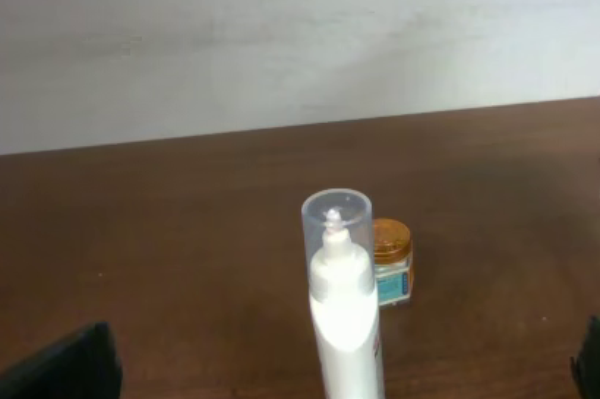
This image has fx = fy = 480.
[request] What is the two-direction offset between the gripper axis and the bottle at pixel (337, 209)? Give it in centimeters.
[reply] Left: 0.5 centimeters / down: 2.4 centimeters.
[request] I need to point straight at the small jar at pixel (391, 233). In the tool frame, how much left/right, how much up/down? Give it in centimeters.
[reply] Right: 2.6 centimeters / down: 10.1 centimeters.
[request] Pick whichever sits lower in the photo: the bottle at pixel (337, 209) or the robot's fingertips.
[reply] The robot's fingertips.
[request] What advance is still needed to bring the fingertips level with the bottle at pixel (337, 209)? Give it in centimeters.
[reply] Approx. 9.6 centimeters.
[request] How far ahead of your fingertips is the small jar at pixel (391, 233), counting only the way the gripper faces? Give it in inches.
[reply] Approx. 7.8 inches.
